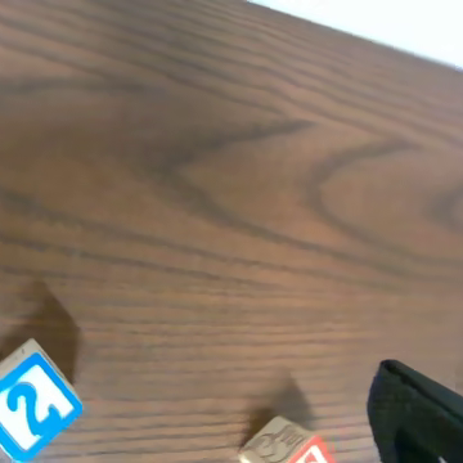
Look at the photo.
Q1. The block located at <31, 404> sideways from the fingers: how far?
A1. left by 5.0cm

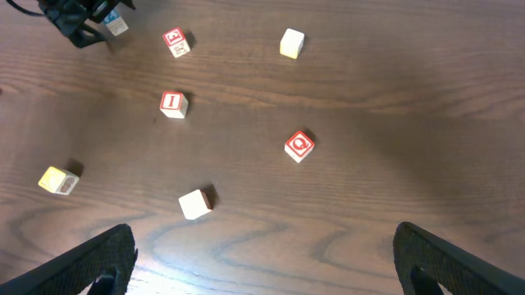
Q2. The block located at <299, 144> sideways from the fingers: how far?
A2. right by 5.4cm

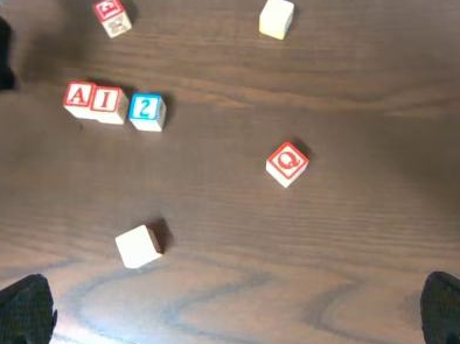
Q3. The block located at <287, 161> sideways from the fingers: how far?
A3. right by 5.4cm

